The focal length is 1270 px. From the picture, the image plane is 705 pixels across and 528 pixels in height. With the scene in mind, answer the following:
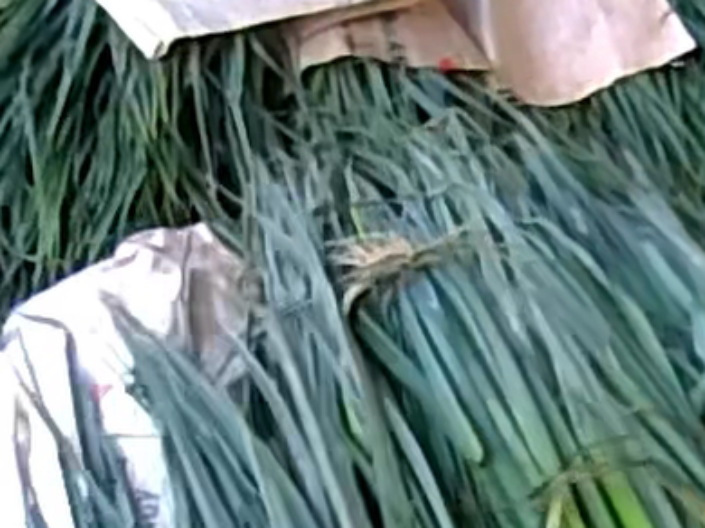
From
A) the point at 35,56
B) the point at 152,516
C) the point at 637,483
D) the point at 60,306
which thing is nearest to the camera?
the point at 637,483

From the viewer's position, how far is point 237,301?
2.903 ft

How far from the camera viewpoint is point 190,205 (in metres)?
1.14

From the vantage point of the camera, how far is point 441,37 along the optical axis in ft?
4.20

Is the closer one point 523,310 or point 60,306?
point 523,310

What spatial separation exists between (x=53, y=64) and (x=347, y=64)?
0.978ft

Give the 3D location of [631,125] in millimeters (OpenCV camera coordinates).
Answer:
(285, -141, 1286)

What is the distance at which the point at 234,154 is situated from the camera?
1174 millimetres

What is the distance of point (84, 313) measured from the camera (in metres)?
0.89

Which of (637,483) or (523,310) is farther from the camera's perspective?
(523,310)

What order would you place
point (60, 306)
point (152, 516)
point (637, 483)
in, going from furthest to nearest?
point (60, 306) > point (152, 516) > point (637, 483)

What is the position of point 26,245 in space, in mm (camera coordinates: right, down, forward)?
(-304, -18, 1188)

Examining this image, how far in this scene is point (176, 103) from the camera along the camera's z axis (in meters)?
1.16

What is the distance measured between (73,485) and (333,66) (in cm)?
61.3

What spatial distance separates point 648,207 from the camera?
956 mm

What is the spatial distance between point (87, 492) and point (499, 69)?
2.463 feet

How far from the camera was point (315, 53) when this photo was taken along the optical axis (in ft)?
4.04

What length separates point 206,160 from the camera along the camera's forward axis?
3.813 feet

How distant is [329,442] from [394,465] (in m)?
0.05

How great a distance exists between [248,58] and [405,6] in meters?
0.18

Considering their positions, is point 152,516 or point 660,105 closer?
point 152,516

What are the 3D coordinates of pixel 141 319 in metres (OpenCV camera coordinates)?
(-0.141, 0.037, 0.858)

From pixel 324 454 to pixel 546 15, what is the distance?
80.4 cm
